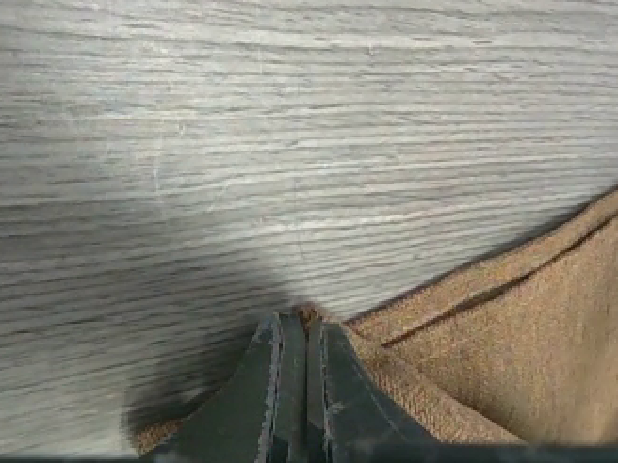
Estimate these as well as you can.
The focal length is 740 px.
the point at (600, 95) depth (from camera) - 19.2 cm
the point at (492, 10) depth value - 15.4 cm
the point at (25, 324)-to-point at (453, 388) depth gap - 8.0 cm
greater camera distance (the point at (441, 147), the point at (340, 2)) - the point at (441, 147)
